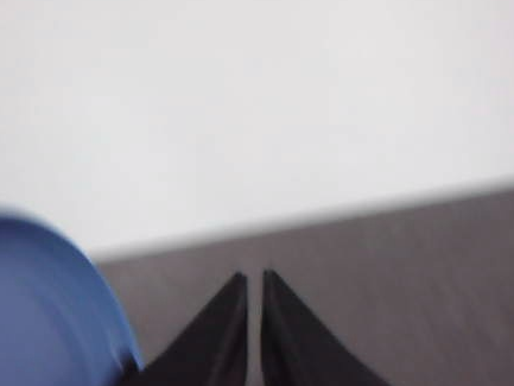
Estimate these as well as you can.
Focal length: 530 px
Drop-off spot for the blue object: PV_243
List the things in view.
In view are a rounded blue object, the dark tips of a gripper, a dark grey-brown surface and a white background.
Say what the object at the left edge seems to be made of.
It looks like smooth plastic, though the blur makes that hard to confirm.
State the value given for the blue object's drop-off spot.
The drop-off spot for the blue object is PV_243.
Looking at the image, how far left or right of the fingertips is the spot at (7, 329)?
From here, 15.2 centimeters to the left.
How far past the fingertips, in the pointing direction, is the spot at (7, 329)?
16.9 centimeters more.
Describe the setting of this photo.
A dark grey-brown surface lies in front of a plain, bright white background.
